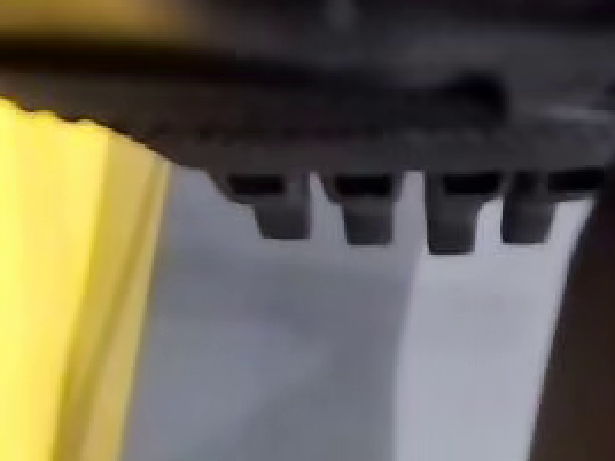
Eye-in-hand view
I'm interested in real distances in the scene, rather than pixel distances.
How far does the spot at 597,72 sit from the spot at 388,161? 3.0 cm
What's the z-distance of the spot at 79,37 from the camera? 5.6 cm
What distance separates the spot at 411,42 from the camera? 5.1 cm
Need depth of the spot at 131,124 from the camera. 7.0 cm
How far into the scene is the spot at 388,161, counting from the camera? 7.8 cm
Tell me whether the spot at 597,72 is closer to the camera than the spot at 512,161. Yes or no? Yes
